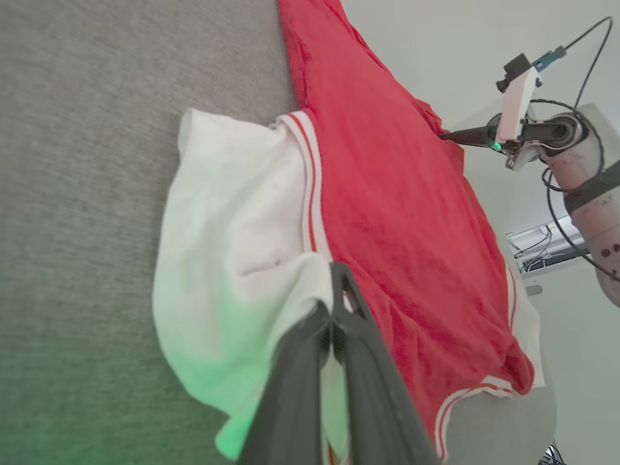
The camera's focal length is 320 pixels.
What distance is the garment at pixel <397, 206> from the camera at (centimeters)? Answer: 20.7 cm.
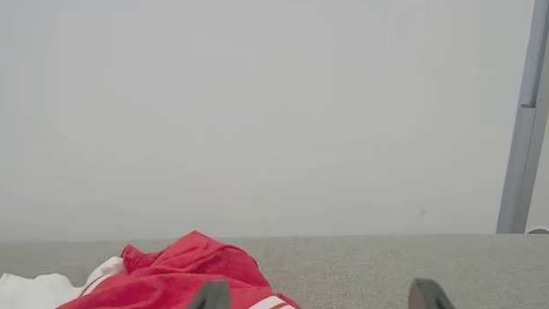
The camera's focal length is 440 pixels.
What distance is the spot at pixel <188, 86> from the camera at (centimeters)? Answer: 54.7 cm.
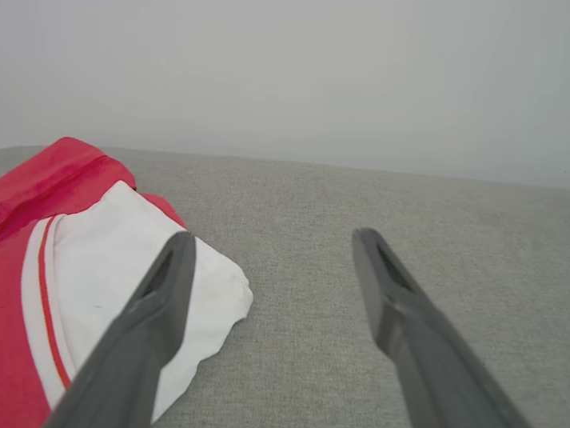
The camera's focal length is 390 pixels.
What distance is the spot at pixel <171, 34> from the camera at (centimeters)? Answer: 48.5 cm.
